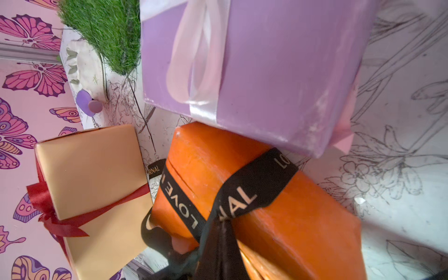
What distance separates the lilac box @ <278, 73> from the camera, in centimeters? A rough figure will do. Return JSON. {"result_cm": 6}
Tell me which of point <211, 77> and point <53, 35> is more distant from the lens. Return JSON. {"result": "point <53, 35>"}
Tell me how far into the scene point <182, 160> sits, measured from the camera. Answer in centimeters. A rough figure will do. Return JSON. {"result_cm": 11}
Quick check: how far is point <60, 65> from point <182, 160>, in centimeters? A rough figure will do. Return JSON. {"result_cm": 84}
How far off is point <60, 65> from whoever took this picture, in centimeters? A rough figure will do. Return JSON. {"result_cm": 62}
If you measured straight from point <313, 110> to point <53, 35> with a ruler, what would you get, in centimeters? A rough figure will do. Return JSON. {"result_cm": 83}
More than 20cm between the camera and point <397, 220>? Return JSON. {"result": false}
